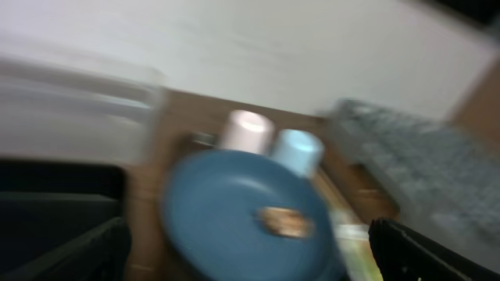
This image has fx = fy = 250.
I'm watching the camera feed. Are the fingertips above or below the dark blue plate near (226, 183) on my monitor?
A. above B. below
B
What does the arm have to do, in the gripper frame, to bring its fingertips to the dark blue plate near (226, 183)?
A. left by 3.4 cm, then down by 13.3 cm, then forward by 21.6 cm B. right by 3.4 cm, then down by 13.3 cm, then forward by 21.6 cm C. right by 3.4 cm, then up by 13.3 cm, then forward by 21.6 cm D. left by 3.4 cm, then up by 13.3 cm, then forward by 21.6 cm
A
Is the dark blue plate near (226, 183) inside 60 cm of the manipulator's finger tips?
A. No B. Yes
B
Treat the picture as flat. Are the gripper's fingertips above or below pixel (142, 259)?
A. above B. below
A
